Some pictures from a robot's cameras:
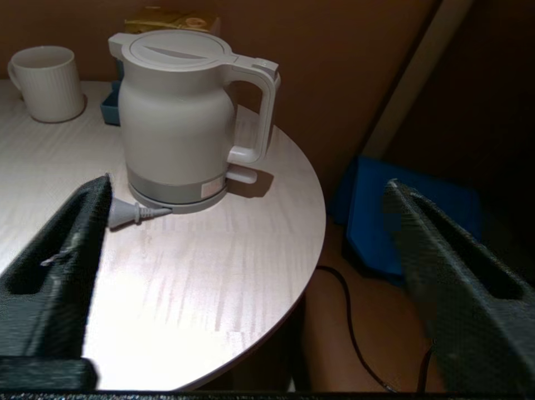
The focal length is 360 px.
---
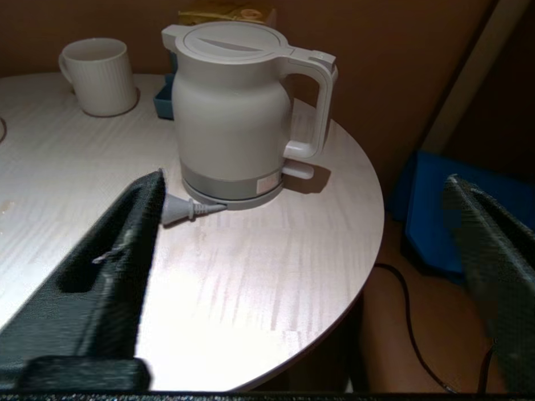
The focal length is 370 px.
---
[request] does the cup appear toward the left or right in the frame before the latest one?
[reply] left
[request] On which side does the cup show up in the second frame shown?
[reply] left
